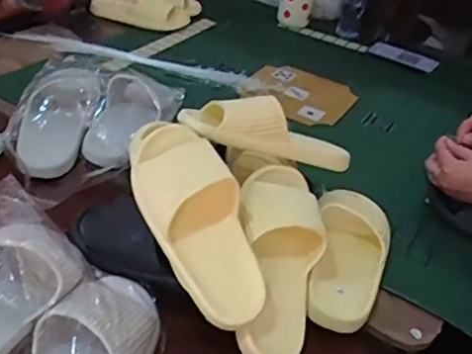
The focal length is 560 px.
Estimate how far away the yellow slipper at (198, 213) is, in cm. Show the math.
Edges: (148, 123), (255, 317)
True span across the view ≈ 25.1 cm
Span in the image = √((255 - 148)² + (317 - 123)²) = 222 px
Depth = focal length · true span / span in the image = 560 · 25.1 / 222 = 63.3 cm
